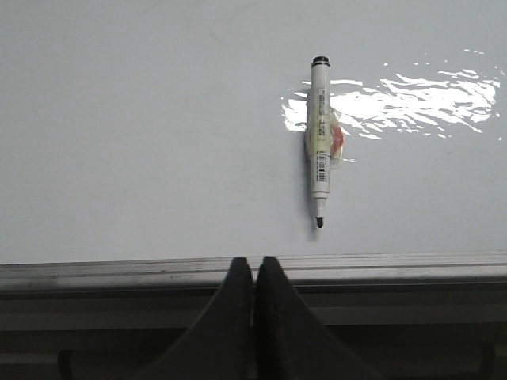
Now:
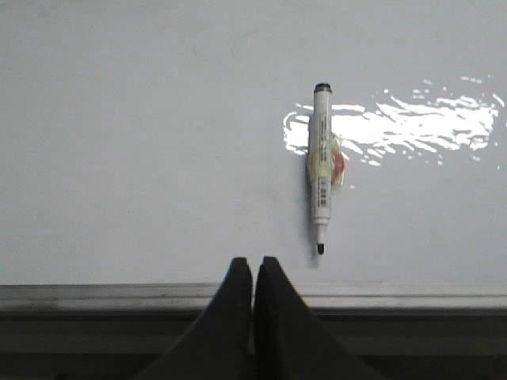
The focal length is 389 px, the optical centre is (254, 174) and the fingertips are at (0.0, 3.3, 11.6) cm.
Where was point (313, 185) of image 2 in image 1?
[312, 160]
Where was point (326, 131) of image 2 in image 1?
[325, 106]
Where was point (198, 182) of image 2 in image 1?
[195, 160]
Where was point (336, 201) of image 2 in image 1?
[335, 175]
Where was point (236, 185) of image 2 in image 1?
[233, 162]
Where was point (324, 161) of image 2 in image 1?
[322, 135]
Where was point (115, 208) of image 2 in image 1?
[111, 187]
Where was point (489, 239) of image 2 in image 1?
[490, 210]
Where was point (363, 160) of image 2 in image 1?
[362, 134]
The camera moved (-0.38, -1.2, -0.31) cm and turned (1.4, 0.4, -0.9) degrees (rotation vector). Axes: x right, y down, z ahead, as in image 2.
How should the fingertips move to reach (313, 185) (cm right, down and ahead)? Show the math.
Match in image 1: (312, 160)
Lens distortion: small
Corrected for the turn = (312, 160) rotated by (-1.4, -0.4, 0.9) degrees = (309, 170)
Parallax in y = 170 - 185 = -15 px
Pixels from centre = 170 - 174 = -4 px
Depth = (focal length * move down - pixels from centre * move ahead) / parallax = (389 * (-1.2) - (-4) * (-0.31)) / (-15) = (-466.8 - 1.24) / (-15) = -468.04 / (-15) = 31.2 cm
Right of the camera = (x - centre x) * depth / focal length = (313 - 254) * 31.2 / 389 = 4.7 cm
Down from the camera = (y - centre y) * depth / focal length = (185 - 174) * 31.2 / 389 = 0.9 cm
Offset = (right, down, depth) - fingertips = (4.7, 0.9, 31.2) - (0.0, 3.3, 11.6) = (4.7, -2.4, 19.6) cm
Would the fingertips close on that exact spot? no
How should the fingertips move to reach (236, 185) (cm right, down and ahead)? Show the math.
Match in image 1: (233, 162)
Lens distortion: small
Corrected for the turn = (233, 162) rotated by (-1.4, -0.4, 0.9) degrees = (230, 171)
Parallax in y = 171 - 185 = -14 px
Pixels from centre = 171 - 174 = -3 px
Depth = (focal length * move down - pixels from centre * move ahead) / parallax = (389 * (-1.2) - (-3) * (-0.31)) / (-14) = (-466.8 - 0.93) / (-14) = -467.73 / (-14) = 33.4 cm
Right of the camera = (x - centre x) * depth / focal length = (236 - 254) * 33.4 / 389 = -1.5 cm
Down from the camera = (y - centre y) * depth / focal length = (185 - 174) * 33.4 / 389 = 0.9 cm
Offset = (right, down, depth) - fingertips = (-1.5, 0.9, 33.4) - (0.0, 3.3, 11.6) = (-1.5, -2.4, 21.8) cm
Would the fingertips close on that exact spot? no
